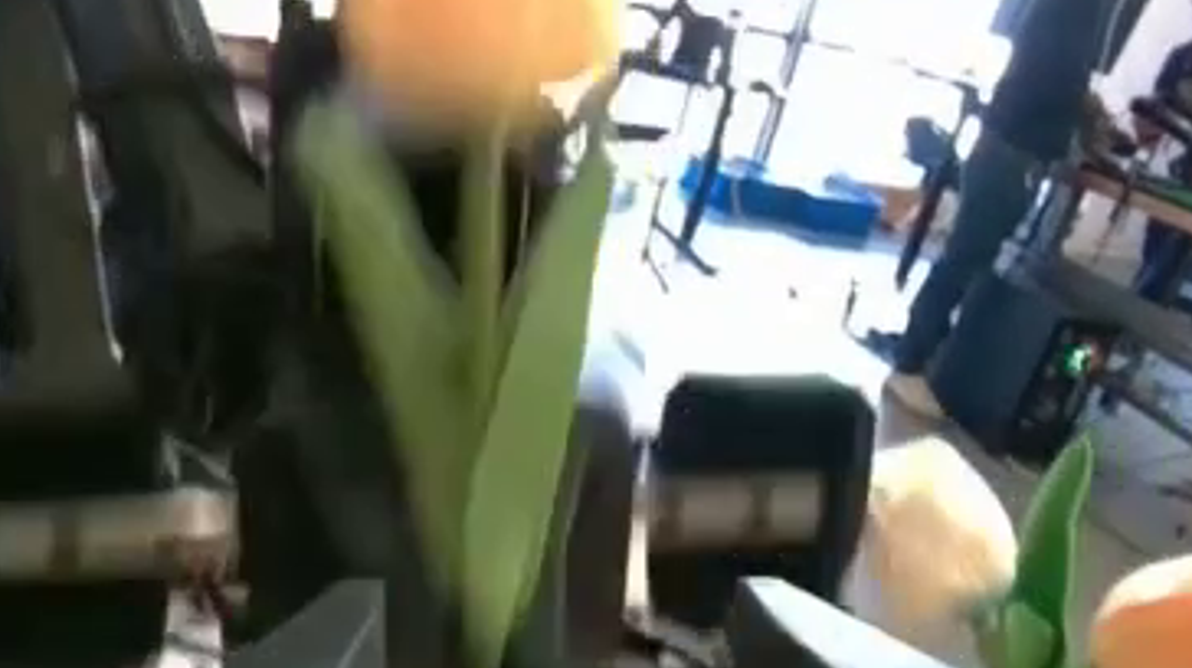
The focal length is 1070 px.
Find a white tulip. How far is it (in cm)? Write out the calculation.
Position in the image: (941, 541)
Opposite edges: (916, 440), (956, 619)
Size in the image = sqrt((956 - 916)^2 + (619 - 440)^2) = 183 px
Actual size ≈ 4.3 cm
Depth = focal length * actual size / size in the image = 1070 * 4.3 / 183 = 25.1 cm
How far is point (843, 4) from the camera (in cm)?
446.6
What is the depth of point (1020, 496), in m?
3.010
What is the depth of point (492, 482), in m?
0.156
